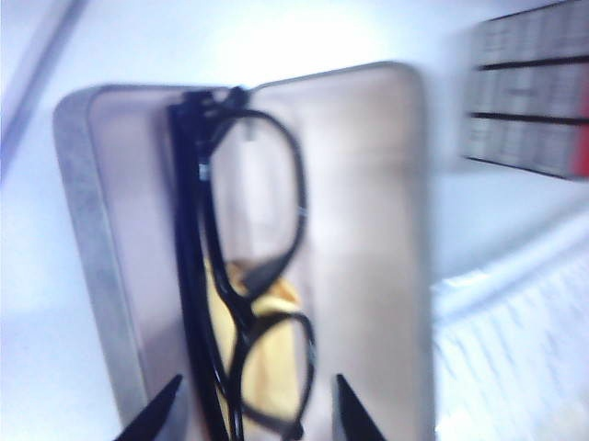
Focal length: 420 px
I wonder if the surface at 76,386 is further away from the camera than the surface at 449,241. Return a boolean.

false

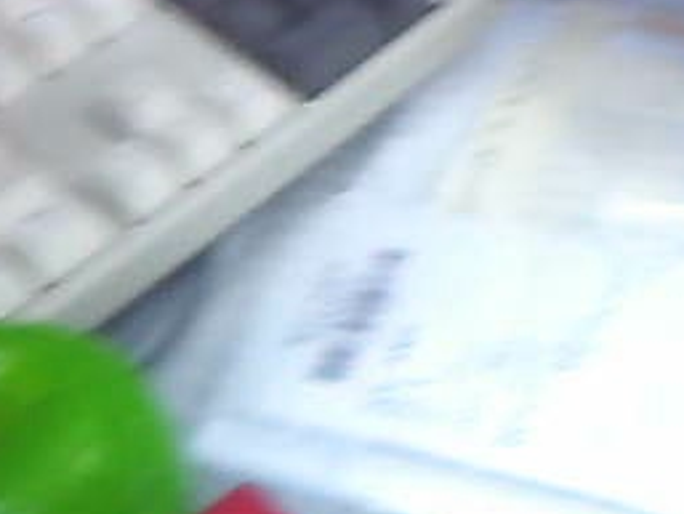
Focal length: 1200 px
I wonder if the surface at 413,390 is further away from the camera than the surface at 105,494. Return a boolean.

true

